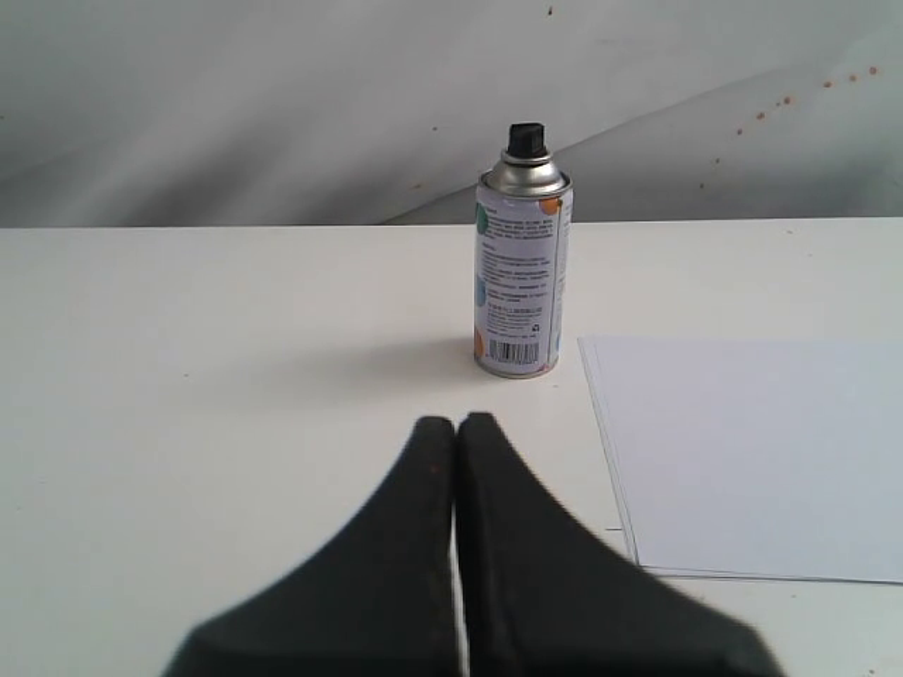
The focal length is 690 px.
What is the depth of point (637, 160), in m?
0.78
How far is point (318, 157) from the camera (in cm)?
76.1
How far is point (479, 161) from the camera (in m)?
0.77
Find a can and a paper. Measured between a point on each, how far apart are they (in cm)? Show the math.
Can: at (521, 270), depth ≈ 43.6 cm
Paper: at (762, 452), depth ≈ 40.1 cm
Offset in the image plane ≈ 17.1 cm
Depth offset = 43.6 − 40.1 = 3.5 cm
Total distance = √(offset in the image plane² + depth offset²) = √(17.1² + 3.5²) = 17.5 cm
